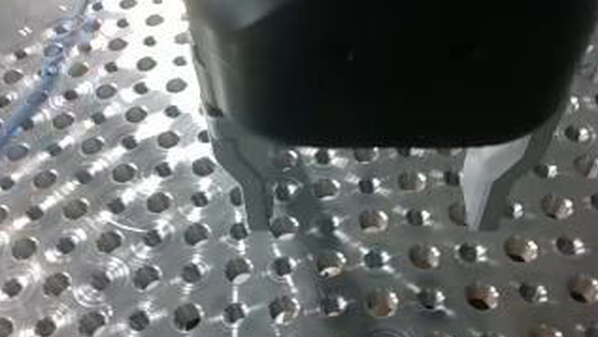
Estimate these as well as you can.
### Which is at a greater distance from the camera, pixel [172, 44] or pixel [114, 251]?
pixel [172, 44]

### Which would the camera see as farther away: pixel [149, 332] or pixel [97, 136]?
Probably pixel [97, 136].

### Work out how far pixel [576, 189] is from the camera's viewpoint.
It's about 177 mm away.

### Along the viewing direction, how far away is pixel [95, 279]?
I'd estimate 181 mm.

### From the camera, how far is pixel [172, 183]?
I'd say 201 mm.

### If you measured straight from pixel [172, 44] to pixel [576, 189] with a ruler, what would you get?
167 mm or so.

